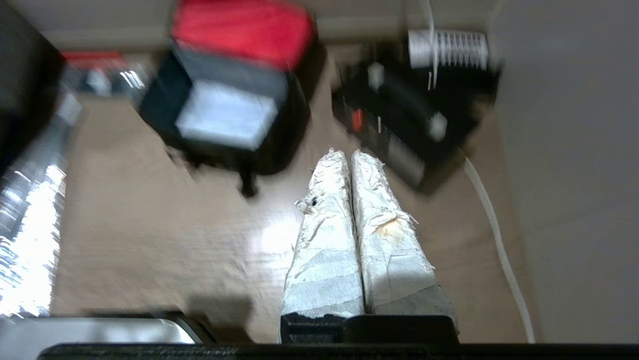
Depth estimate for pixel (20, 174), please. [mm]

779

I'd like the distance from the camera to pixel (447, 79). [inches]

31.1

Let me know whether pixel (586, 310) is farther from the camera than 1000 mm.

no

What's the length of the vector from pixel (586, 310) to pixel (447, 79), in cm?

55.2

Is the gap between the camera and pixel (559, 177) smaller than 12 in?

no

